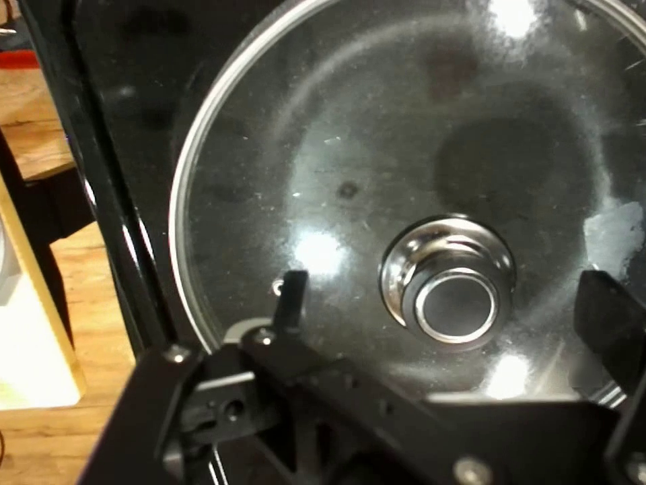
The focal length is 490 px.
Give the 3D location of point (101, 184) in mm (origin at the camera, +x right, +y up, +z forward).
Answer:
(-150, 39, 345)

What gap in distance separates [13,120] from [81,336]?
2.314 ft

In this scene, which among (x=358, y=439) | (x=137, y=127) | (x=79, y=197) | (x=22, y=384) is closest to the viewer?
(x=358, y=439)

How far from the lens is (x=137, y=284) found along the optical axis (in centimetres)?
36.9

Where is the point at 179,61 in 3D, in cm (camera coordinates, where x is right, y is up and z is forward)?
(-8.8, 11.1, 31.1)

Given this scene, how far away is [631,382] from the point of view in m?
0.125

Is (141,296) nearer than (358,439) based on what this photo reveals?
No

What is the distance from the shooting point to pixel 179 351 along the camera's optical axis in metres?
0.109

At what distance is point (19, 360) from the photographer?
58.7cm

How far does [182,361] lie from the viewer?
0.348 feet

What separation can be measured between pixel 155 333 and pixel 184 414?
0.305 m

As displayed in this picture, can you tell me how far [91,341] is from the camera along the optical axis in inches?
65.31

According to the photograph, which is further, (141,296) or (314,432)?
(141,296)

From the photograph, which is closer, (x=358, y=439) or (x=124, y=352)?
(x=358, y=439)

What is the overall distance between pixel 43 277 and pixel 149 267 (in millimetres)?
278

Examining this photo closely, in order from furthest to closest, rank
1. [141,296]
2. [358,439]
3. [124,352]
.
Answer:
[124,352]
[141,296]
[358,439]

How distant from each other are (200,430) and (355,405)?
0.146ft

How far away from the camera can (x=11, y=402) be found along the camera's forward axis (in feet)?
2.010

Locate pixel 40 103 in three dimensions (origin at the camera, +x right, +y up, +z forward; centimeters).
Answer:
(-70.3, 34.8, 128.4)

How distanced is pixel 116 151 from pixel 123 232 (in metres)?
0.056

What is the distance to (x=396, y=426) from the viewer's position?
79 mm

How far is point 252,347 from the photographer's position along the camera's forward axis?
0.368 feet
